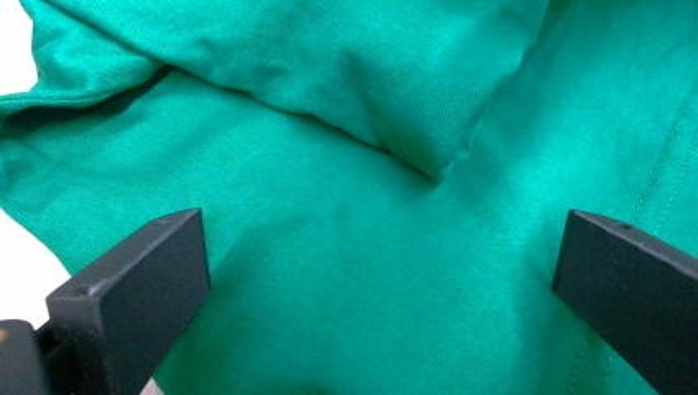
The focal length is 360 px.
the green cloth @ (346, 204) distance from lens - 0.105 meters
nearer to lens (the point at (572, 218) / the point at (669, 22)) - the point at (572, 218)
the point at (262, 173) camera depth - 0.110 meters
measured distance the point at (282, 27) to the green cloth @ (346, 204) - 0.057 meters
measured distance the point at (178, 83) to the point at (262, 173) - 0.049 meters
